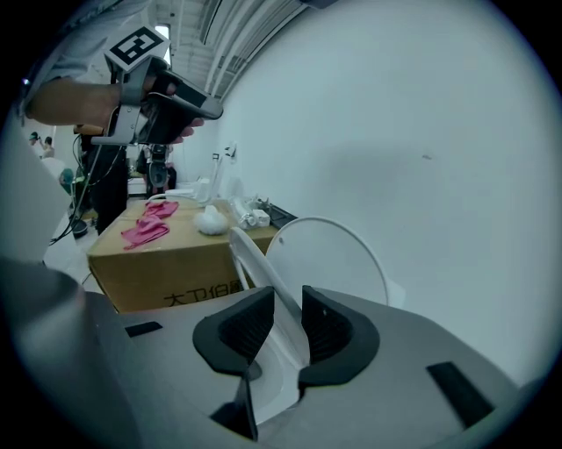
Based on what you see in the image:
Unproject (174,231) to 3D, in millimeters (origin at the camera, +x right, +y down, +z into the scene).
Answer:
(-401, 28, 403)

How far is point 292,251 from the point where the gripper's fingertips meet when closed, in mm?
227

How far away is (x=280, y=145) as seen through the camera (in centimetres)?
70.7

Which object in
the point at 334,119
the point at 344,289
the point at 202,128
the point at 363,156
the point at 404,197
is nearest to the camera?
the point at 344,289

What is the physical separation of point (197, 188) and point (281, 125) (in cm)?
160.6

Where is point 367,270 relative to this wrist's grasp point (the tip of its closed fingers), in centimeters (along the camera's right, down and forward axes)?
(14.2, 2.2, 8.3)

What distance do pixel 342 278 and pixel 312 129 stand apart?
607 mm

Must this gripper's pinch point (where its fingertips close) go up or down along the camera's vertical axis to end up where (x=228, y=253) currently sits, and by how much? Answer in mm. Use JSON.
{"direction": "down", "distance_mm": 51}

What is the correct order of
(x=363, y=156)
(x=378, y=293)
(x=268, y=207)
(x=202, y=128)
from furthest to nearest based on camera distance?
(x=202, y=128) > (x=268, y=207) > (x=363, y=156) > (x=378, y=293)

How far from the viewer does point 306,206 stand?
1.894ft

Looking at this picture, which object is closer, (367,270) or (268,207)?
(367,270)

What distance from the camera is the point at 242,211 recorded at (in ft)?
2.14

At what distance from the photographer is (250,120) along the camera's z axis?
1045 millimetres

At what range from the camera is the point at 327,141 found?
1.536 feet

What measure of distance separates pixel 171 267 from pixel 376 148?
733 mm

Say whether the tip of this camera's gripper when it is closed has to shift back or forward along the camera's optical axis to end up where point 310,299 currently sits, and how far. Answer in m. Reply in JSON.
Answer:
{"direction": "back", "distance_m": 0.019}

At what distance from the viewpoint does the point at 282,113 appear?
680 mm

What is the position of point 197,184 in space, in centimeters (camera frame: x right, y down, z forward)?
(-132.8, -60.3, 176.7)

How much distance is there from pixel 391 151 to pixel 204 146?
3.24 metres

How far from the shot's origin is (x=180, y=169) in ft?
8.01

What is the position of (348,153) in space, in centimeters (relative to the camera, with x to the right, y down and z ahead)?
(22.2, -24.6, 40.7)

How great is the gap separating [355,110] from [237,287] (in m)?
0.83

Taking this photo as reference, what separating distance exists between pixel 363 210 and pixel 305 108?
0.58 meters

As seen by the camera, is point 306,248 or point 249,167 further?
point 249,167

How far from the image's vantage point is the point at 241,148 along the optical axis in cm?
121.6

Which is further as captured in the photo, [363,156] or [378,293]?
[363,156]

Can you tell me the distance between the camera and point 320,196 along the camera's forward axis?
20.28 inches
